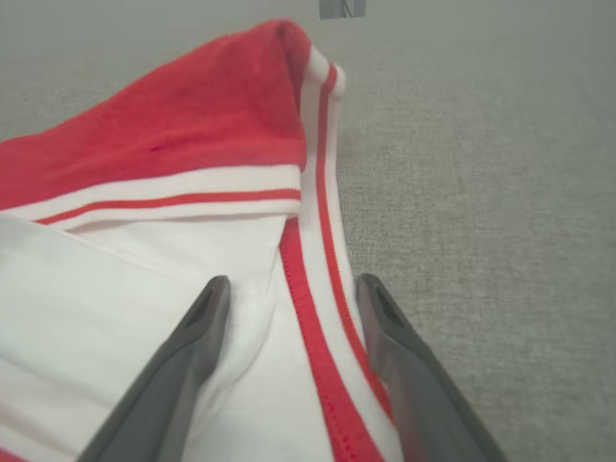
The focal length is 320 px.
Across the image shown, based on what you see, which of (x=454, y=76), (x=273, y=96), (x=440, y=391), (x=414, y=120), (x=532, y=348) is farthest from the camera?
(x=454, y=76)

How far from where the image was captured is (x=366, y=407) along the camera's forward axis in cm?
7.8

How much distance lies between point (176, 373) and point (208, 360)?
0.49 inches

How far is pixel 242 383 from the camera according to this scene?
0.083 metres

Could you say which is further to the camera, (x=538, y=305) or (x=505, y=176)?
(x=505, y=176)

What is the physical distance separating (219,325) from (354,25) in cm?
22.6

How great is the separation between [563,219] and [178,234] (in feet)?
0.430

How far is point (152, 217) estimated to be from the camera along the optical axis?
0.363 ft

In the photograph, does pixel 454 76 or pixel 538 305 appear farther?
pixel 454 76

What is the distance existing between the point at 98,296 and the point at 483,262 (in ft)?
0.409

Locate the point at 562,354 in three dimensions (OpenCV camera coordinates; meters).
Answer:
(0.068, 0.033, 0.083)

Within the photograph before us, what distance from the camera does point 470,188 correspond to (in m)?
0.120

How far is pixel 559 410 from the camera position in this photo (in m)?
0.076

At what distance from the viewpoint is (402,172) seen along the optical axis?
0.419 ft

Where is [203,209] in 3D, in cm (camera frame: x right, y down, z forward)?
(-3.7, -0.7, 10.9)

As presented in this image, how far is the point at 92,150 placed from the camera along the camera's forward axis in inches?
4.68

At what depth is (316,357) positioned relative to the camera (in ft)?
0.284

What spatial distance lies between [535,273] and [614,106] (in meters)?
0.106

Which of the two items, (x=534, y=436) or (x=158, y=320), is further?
(x=158, y=320)

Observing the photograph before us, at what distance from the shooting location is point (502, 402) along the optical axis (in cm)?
7.8

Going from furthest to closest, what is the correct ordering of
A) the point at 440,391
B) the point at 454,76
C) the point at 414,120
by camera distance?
the point at 454,76
the point at 414,120
the point at 440,391

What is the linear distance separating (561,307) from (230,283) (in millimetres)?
98

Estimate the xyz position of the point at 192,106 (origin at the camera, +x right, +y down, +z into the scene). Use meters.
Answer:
(-0.041, -0.044, 0.113)
